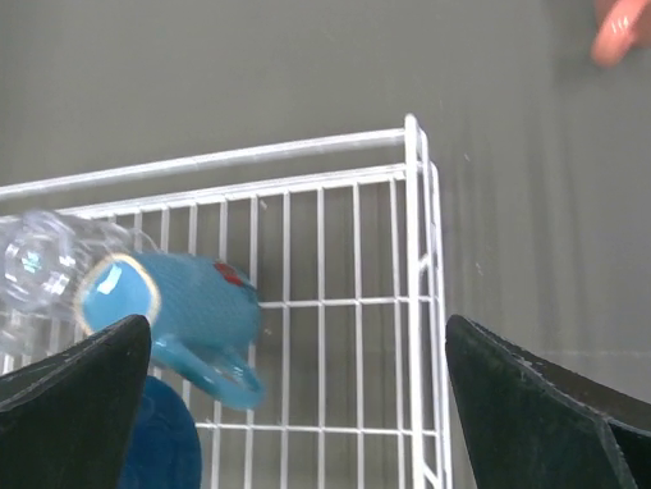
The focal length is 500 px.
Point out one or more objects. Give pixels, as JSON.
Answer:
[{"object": "white wire dish rack", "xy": [348, 369]}]

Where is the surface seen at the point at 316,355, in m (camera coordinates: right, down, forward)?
(-0.007, 0.085, 0.385)

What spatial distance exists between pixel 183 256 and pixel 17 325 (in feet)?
0.531

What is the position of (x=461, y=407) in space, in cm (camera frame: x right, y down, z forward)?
(3.7, 4.4, 13.6)

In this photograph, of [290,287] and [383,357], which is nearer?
[383,357]

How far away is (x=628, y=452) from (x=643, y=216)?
327 millimetres

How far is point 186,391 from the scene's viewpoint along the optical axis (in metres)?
0.408

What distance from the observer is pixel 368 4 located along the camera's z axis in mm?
437

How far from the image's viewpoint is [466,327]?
5.26 inches

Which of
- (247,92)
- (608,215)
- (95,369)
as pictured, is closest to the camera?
(95,369)

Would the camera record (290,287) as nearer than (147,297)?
No

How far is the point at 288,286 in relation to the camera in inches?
15.80

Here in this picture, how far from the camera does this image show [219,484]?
0.386m

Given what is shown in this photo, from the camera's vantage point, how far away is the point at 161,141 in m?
0.472

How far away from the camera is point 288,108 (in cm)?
43.9

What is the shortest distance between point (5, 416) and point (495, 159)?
1.185 feet

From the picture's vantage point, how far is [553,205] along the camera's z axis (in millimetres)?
359
